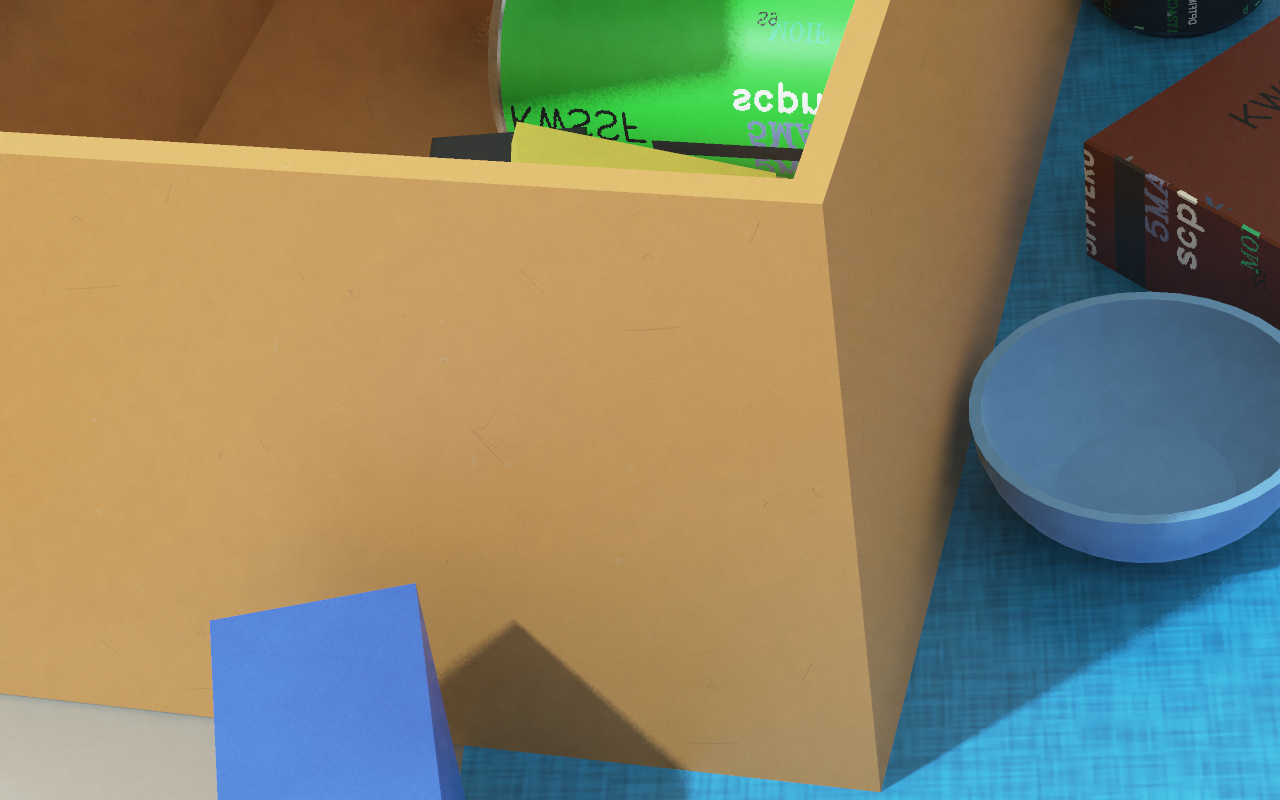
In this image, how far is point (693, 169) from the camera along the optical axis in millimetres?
757

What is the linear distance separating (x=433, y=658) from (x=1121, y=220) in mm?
232

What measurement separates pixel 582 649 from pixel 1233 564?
165 millimetres

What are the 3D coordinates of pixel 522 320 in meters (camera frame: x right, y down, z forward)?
(-0.024, -0.016, 0.633)

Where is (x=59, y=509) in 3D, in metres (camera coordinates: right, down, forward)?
(-0.134, 0.025, 0.709)

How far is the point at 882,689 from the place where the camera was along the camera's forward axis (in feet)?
2.282

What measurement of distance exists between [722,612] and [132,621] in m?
0.149

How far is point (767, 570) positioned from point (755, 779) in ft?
0.227

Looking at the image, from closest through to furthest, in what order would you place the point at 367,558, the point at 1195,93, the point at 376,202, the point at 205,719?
the point at 376,202 → the point at 367,558 → the point at 205,719 → the point at 1195,93

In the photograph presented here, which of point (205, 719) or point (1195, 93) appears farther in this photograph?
point (1195, 93)

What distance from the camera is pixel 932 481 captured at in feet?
2.424

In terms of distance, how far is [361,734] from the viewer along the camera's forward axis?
638 millimetres

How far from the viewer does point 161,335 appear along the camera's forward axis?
0.662 metres

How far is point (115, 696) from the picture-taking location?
0.751 m

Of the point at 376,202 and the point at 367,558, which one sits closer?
the point at 376,202

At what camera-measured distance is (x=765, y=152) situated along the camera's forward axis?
84.5 centimetres

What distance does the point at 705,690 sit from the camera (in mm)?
695

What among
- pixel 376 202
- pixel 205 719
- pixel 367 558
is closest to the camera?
pixel 376 202

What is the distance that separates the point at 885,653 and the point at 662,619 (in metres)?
0.053

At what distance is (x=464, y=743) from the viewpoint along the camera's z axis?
28.71 inches

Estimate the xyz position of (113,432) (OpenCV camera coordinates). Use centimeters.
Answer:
(-11.8, 0.7, 68.7)

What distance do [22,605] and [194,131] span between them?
9.03 inches
